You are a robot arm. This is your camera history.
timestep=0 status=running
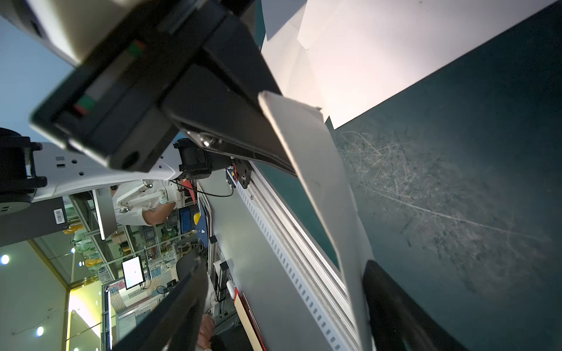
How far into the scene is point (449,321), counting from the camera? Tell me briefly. About 187 mm.
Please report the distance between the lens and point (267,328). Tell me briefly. Looks like 556 mm.
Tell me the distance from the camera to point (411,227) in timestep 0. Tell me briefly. Estimated at 199 mm.
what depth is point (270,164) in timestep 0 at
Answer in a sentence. I'd say 112 mm.
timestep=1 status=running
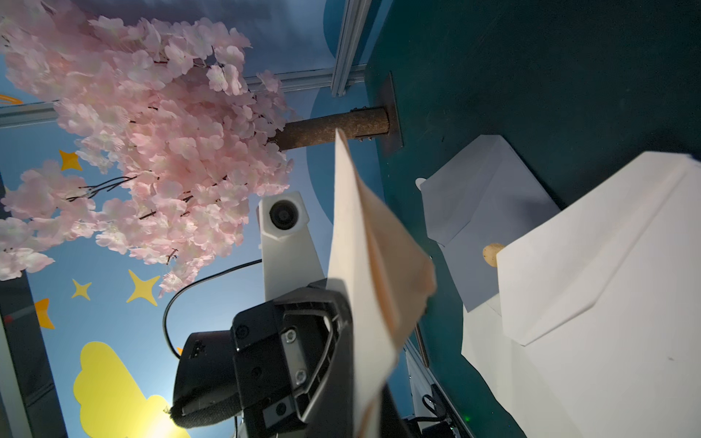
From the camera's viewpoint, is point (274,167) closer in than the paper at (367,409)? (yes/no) no
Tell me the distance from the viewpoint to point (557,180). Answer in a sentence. It's 198 mm away.
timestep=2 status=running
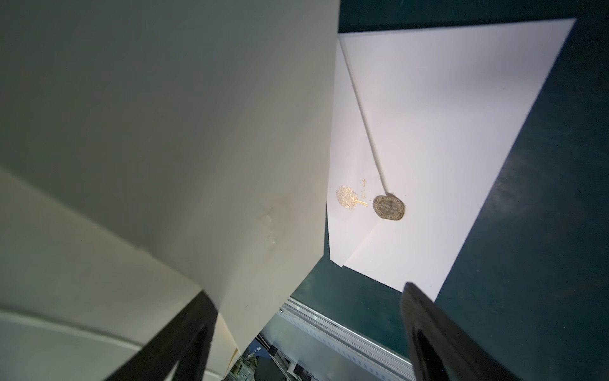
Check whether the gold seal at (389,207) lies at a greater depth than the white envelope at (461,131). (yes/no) yes
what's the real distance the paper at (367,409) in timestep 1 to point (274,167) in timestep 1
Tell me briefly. Roughly 463 mm.
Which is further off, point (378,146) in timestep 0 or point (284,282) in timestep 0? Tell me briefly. Probably point (284,282) in timestep 0.
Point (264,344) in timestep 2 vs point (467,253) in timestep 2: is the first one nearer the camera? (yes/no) no
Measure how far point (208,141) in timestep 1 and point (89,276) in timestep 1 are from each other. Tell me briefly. 599 mm
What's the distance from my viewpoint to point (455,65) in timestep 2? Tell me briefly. 105 mm or so.
